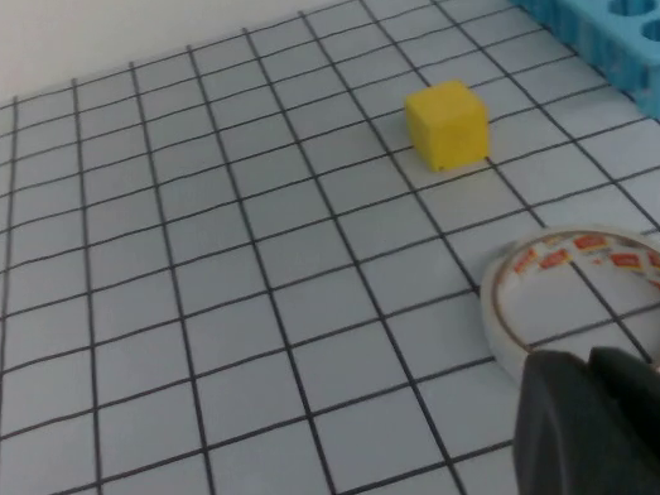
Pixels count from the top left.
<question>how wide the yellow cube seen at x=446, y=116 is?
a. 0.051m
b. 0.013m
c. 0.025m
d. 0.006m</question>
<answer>a</answer>
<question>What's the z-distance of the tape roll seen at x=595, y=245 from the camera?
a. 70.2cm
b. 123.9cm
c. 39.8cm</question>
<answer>c</answer>
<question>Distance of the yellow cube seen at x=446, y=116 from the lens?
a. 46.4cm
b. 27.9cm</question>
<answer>a</answer>
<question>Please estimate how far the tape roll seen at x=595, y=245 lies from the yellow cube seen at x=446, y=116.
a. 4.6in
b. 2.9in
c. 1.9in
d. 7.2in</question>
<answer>a</answer>
